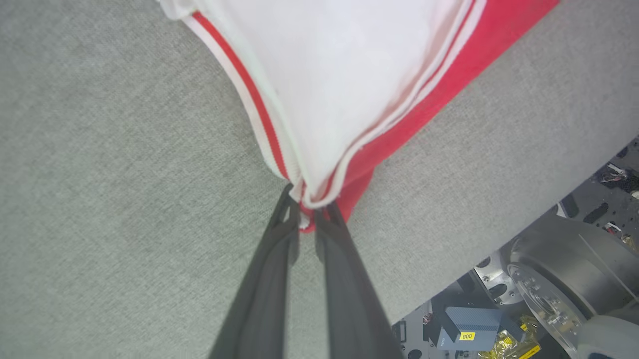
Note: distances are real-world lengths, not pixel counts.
The estimated distance from the spot at pixel (522,261) to the spot at pixel (553,36) is 0.34 metres.
The estimated distance from the spot at pixel (117,162) to the spot at pixel (588,300) is 0.47 metres.
The scene depth at the spot at pixel (55,261) is 0.14 metres.
The spot at pixel (522,261) lies at roughly 0.35 metres from the camera.
From the viewpoint of this photo, the spot at pixel (588,300) is 0.26 metres away.
The picture puts the spot at pixel (553,36) at a depth of 0.13 metres.
The z-distance from the camera to the spot at pixel (246,91) is 0.12 metres.
Measured in 3D, the distance from the spot at pixel (55,261) to the spot at pixel (475,131) is 0.26 metres.
